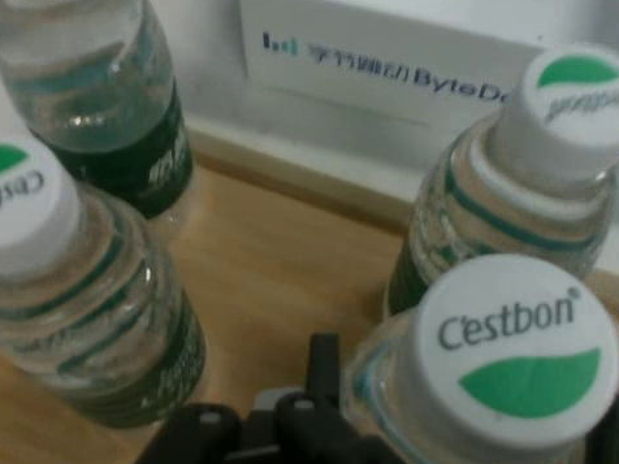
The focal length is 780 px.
am i right that the held bottle near x=64, y=285 is further from camera than the surface at x=102, y=96
no

Which one's further back, the surface at x=141, y=121 or the surface at x=223, y=56? Answer in a sentence.
Out of the surface at x=141, y=121 and the surface at x=223, y=56, the one further from the camera is the surface at x=223, y=56.

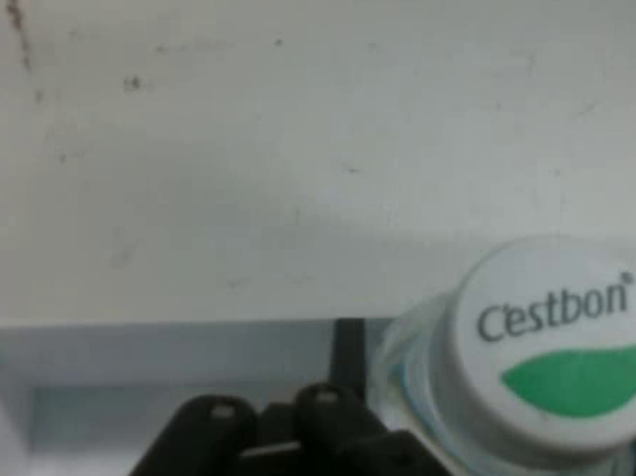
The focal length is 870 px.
am i right that the surface at x=290, y=364 is further from camera than the surface at x=560, y=116
no

Which one's further back, the surface at x=297, y=102 or the surface at x=191, y=425? Answer in a sentence.
Out of the surface at x=297, y=102 and the surface at x=191, y=425, the one further from the camera is the surface at x=297, y=102.

